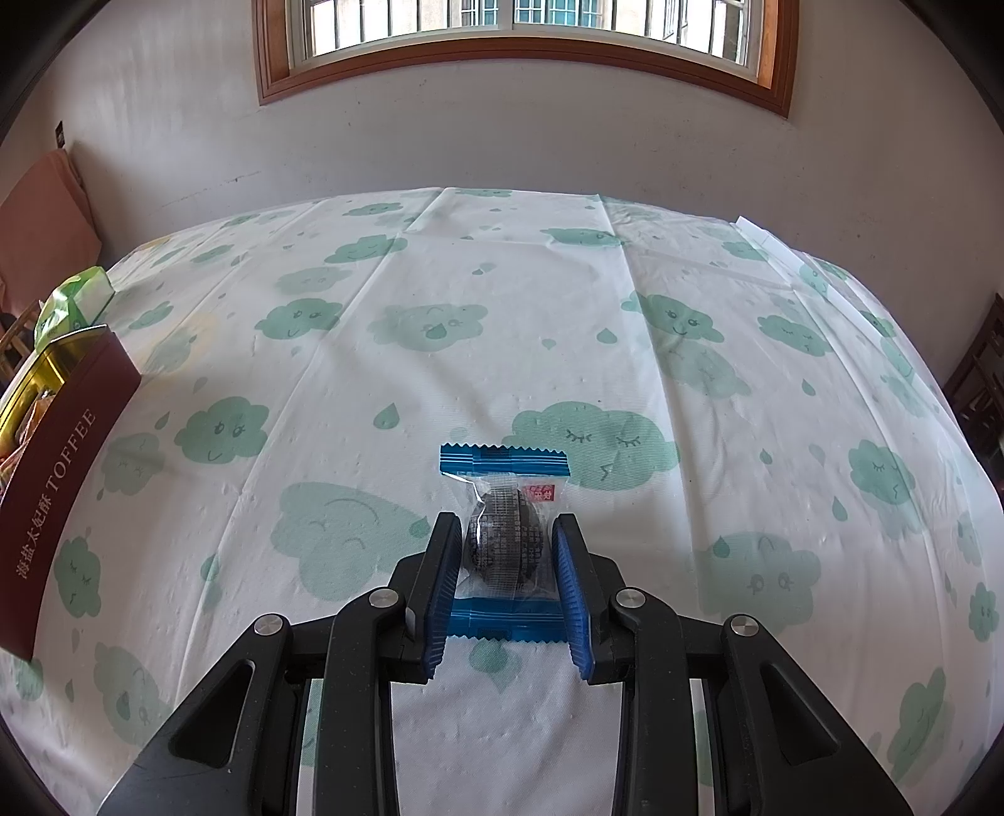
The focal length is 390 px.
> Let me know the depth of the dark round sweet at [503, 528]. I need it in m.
Its depth is about 0.110 m.
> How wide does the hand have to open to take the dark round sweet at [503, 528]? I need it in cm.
Somewhere near 2.5 cm.
